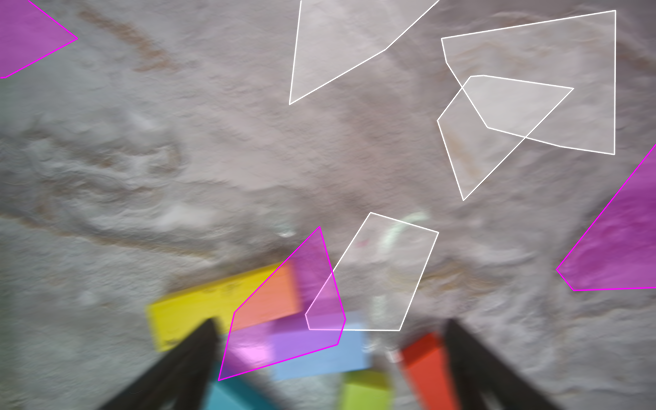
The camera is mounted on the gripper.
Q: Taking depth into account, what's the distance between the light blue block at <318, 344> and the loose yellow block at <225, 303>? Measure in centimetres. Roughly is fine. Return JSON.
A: {"result_cm": 6}
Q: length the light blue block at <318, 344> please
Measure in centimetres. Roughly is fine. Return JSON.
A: {"result_cm": 6}
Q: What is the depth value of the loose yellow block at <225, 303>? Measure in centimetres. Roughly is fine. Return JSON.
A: {"result_cm": 14}
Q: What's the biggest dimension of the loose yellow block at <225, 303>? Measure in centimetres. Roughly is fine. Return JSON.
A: {"result_cm": 9}
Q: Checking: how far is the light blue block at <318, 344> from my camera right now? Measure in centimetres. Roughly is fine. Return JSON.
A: {"result_cm": 14}
